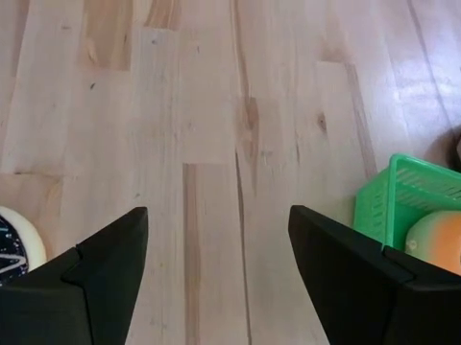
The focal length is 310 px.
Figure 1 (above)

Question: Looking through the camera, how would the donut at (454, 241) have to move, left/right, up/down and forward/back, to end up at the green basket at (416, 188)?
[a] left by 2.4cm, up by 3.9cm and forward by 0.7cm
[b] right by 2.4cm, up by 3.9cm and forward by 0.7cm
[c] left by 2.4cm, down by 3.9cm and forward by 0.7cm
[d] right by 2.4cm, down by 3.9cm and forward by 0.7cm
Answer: a

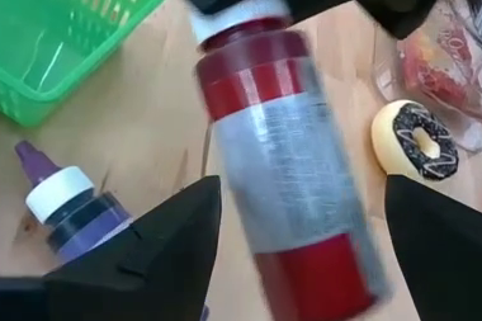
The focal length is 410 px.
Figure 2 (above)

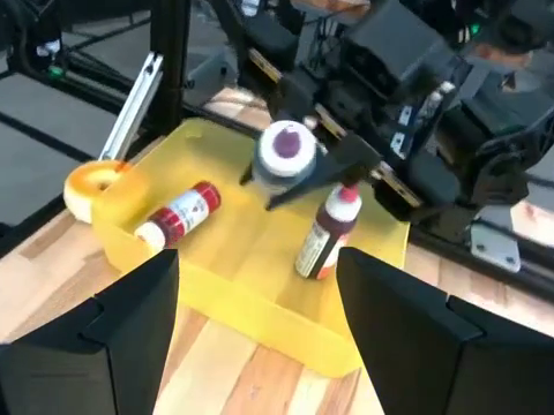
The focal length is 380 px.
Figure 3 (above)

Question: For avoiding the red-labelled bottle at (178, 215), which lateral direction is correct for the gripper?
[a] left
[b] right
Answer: b

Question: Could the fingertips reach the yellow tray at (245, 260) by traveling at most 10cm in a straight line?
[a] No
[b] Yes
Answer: a

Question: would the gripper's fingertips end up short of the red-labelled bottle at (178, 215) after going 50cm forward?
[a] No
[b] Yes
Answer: a

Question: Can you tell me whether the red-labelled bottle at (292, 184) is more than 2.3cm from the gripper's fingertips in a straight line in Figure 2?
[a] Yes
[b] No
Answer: b

